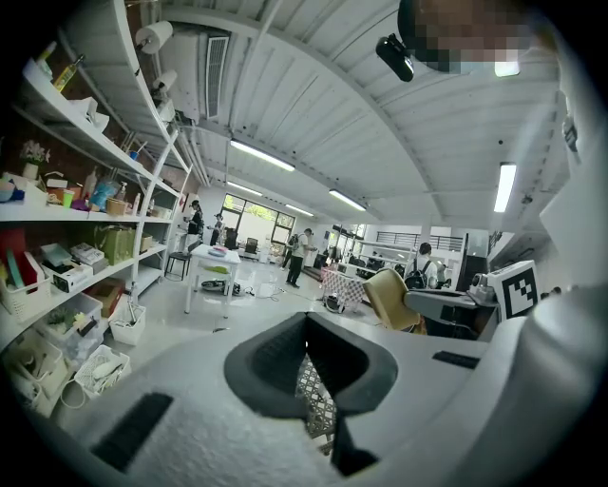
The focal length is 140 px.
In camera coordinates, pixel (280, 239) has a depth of 5.11m.
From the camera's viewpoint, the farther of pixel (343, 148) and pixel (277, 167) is pixel (277, 167).
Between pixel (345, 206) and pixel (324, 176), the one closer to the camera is pixel (324, 176).
